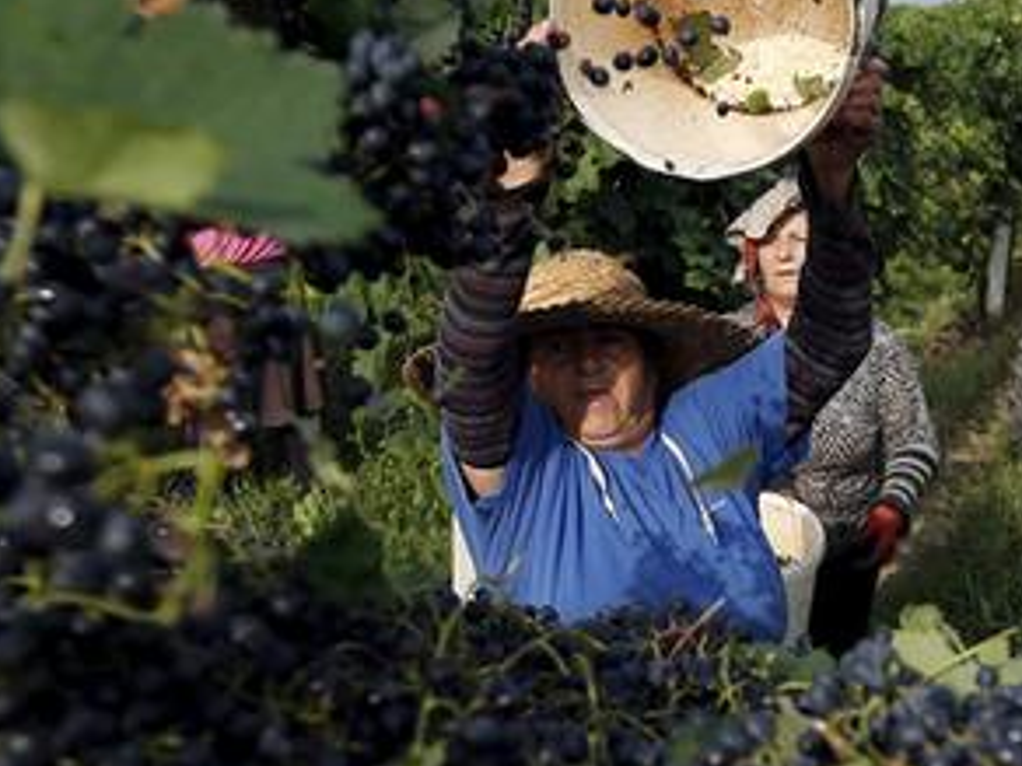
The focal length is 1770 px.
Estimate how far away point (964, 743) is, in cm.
103.0
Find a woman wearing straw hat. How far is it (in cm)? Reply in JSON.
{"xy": [638, 407], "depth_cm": 218.7}
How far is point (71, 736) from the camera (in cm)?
89.7
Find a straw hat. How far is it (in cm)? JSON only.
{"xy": [614, 306], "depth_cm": 208.1}
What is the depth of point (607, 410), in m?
2.168
